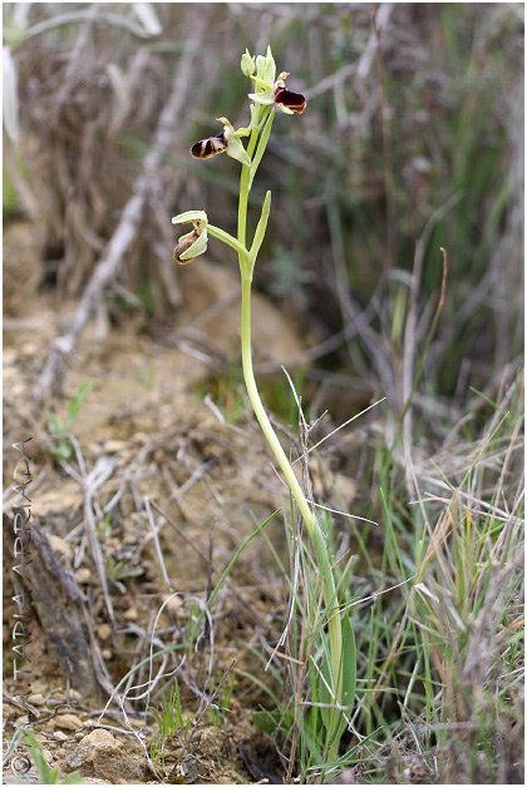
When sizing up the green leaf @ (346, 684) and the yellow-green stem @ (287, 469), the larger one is the yellow-green stem.
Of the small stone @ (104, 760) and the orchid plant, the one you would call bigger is the orchid plant.
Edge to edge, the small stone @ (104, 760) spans 1.6 cm.
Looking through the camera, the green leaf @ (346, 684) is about 37.2 cm away.
